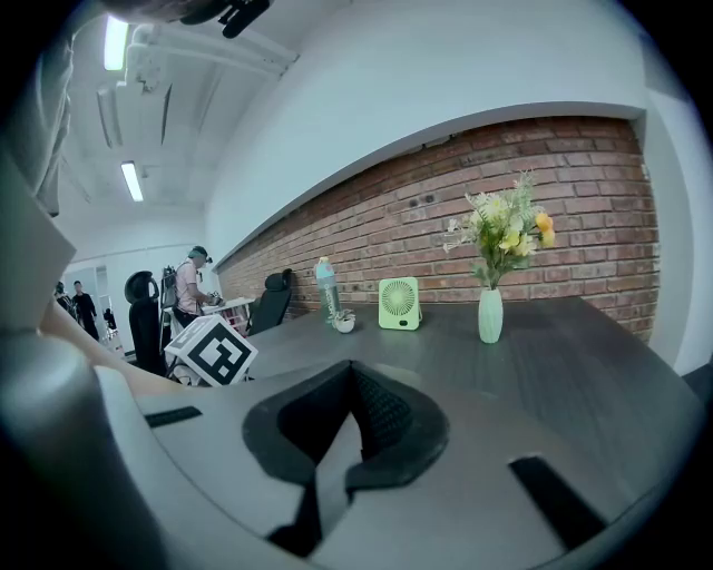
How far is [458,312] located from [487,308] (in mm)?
242

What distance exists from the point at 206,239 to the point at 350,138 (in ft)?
14.24

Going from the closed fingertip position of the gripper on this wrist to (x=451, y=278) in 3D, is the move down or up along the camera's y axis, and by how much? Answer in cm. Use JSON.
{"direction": "up", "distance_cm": 6.2}

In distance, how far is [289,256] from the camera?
129.7 cm

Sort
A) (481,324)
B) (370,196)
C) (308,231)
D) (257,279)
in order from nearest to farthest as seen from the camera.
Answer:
(481,324)
(370,196)
(308,231)
(257,279)

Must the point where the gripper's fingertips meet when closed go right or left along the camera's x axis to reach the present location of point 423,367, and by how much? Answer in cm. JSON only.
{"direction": "right", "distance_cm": 14.6}

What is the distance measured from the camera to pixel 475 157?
1.566 feet

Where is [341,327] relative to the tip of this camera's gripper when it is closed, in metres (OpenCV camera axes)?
(-0.040, 0.105, 0.445)

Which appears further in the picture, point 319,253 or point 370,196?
point 319,253

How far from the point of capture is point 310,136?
0.77 meters

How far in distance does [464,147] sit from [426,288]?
0.61 metres

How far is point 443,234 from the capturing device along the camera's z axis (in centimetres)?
62.1

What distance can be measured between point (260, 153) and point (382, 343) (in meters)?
1.70

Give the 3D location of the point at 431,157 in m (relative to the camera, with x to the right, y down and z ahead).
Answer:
(0.319, -0.518, 0.575)

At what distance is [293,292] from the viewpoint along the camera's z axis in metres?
1.34

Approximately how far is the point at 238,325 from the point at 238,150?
6.812ft

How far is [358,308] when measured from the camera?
83.1 cm

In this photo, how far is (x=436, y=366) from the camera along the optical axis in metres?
0.30

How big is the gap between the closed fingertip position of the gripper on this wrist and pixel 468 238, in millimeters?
316

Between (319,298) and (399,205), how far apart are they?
787 mm

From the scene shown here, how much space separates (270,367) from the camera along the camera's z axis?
0.39 meters

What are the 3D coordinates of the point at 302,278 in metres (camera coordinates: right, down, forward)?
(-0.400, -0.016, 1.233)

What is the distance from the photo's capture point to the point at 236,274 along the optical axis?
2315 mm

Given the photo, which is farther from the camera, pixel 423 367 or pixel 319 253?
pixel 319 253

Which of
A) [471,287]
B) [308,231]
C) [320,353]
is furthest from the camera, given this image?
[308,231]

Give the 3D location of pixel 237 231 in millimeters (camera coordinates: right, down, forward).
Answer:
(-1319, -563, 1622)

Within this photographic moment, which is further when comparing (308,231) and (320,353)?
(308,231)
